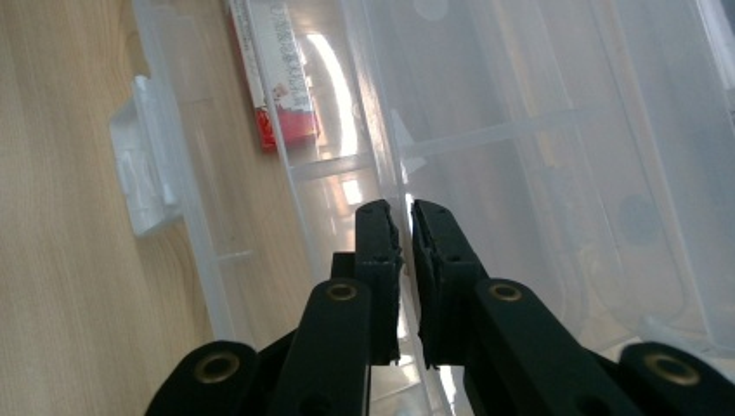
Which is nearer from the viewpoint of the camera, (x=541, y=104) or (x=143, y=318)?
(x=541, y=104)

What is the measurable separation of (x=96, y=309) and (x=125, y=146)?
112mm

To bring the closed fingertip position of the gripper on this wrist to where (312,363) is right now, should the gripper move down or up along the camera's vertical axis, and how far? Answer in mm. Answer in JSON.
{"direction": "down", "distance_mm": 16}

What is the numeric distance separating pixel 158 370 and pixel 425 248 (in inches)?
9.23

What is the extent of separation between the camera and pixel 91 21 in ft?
0.867

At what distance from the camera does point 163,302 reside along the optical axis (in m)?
0.249

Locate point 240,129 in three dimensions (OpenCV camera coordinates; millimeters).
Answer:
(-94, -58, 278)

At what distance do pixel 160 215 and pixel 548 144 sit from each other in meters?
0.202

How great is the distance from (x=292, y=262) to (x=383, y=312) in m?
0.202

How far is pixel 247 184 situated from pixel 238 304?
0.278 ft

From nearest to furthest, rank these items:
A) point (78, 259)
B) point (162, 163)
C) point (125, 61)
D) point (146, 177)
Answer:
point (162, 163) → point (146, 177) → point (78, 259) → point (125, 61)

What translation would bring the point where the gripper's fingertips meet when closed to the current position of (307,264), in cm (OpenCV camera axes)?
(-5.2, 3.4, 16.0)

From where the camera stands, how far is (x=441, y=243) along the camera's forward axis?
0.084 m

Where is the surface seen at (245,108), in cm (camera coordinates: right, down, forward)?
(-9.1, -7.4, 28.1)

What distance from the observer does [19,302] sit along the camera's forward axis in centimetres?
22.9

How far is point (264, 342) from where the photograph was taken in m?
0.259

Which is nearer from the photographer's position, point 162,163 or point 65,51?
point 162,163

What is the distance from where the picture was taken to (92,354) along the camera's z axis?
234 millimetres

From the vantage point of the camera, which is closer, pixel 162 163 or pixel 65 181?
pixel 162 163

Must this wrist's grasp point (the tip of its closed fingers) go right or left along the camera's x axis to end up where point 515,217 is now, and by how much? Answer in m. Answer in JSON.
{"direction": "right", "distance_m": 0.067}

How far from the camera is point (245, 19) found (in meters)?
0.270

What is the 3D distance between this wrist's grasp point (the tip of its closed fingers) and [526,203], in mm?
109

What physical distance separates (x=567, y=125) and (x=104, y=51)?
306 mm

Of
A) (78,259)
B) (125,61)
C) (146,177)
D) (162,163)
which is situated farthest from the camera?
(125,61)

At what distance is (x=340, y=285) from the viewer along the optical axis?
7.4 centimetres

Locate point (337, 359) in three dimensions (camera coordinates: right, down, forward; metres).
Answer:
(-0.004, 0.023, 0.056)

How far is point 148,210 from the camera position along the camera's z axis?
0.641ft
